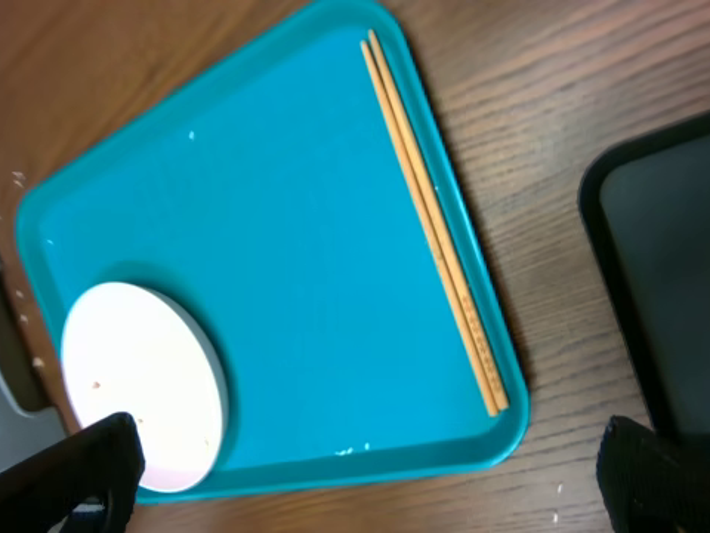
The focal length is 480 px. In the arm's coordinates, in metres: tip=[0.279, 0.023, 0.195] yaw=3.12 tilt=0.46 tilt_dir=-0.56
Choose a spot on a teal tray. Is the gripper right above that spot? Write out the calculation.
Teal tray: pixel (234, 206)
Where the gripper would land: (506, 260)
Gap right in the image ~ -0.198 m
Gap up in the image ~ 0.024 m
Image right, in the arm's axes = (cos(yaw), sin(yaw)) = (cos(3.12), sin(3.12)) = (-1.000, 0.022)
Image up, in the arm's axes = (-sin(yaw), cos(yaw)) = (-0.022, -1.000)
Move = gap right * image right + gap up * image up = -0.198 * (-1.000, 0.022) + 0.024 * (-0.022, -1.000) = (0.197, -0.028) m
Target = tip + move = (0.279, 0.023) + (0.197, -0.028) = (0.476, -0.005) m
Length of the move = sqrt(0.197**2 + (-0.028)**2) = 0.199 m
Lined up (within 0.02 m)? 0.199 >= 0.02, so no
